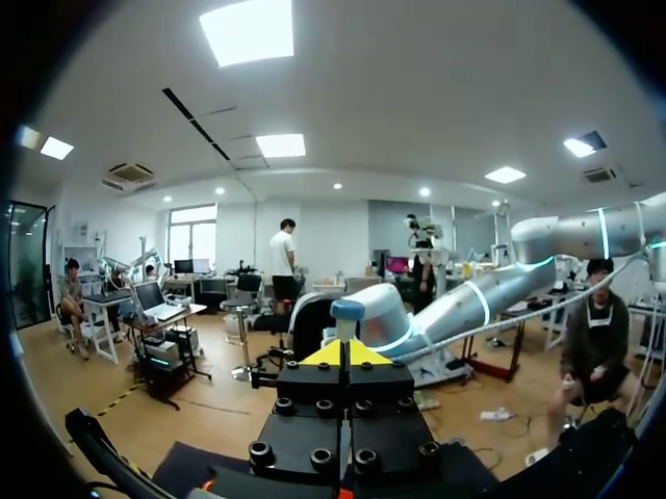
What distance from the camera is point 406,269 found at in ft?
16.003

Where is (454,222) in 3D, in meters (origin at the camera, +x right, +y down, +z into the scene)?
(3.005, -1.021, 5.437)

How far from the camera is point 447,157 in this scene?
2828mm

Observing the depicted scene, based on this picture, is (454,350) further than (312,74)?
Yes

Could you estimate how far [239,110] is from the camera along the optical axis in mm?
1643

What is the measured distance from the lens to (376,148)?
9.014 ft

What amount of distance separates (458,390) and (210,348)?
292.2 centimetres

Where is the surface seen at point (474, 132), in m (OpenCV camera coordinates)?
(1.564, -1.540, 1.988)

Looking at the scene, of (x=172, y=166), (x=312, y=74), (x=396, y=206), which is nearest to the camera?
(x=312, y=74)

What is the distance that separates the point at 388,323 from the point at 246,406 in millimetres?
1736

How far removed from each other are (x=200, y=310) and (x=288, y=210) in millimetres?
3493

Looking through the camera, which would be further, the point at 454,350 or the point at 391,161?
the point at 391,161

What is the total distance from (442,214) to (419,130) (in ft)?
12.234

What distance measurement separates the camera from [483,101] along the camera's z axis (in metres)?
1.379

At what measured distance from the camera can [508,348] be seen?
2.143 meters

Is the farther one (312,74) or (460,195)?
(460,195)

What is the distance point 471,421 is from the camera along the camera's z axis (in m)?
1.083

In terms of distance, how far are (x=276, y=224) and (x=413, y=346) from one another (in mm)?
4824

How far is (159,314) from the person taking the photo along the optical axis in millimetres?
1240

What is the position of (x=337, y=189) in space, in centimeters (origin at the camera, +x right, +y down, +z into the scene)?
(-12.5, -145.8, 439.5)

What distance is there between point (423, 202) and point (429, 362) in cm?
434.6

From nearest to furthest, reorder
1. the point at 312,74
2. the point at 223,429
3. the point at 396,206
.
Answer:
1. the point at 223,429
2. the point at 312,74
3. the point at 396,206

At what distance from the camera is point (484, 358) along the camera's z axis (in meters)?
2.051
